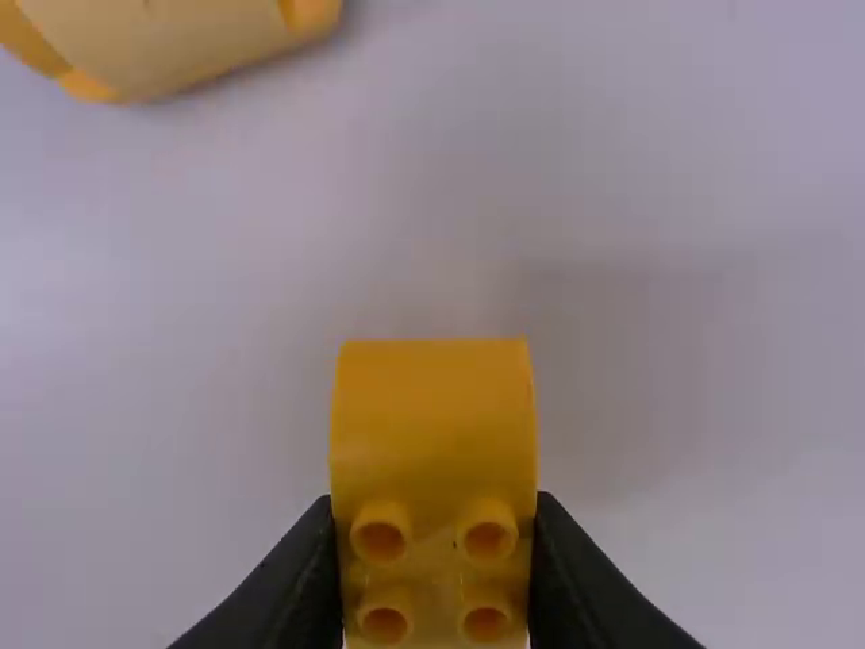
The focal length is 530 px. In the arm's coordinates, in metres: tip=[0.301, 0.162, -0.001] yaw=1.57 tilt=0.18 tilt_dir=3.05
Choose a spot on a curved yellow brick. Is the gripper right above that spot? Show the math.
Curved yellow brick: at (433, 418)
Where the gripper would land: (437, 524)
Gap right in the image ≈ 0.000 m
Gap up in the image ≈ 0.026 m
Image right, in the arm's axes = (cos(yaw), sin(yaw)) = (cos(1.57), sin(1.57)) = (0.001, 1.000)
Image up, in the arm's axes = (-sin(yaw), cos(yaw)) = (-1.000, 0.001)
Move = gap right × image right + gap up × image up = 0.000 × (0.001, 1.000) + 0.026 × (-1.000, 0.001) = (-0.026, 0.000) m
Target = tip + move = (0.301, 0.162) + (-0.026, 0.000) = (0.275, 0.162) m
Length of the move = √((-0.026)² + 0.000²) = 0.026 m
Lined up (within 0.02 m)? 0.026 ≥ 0.02, so no
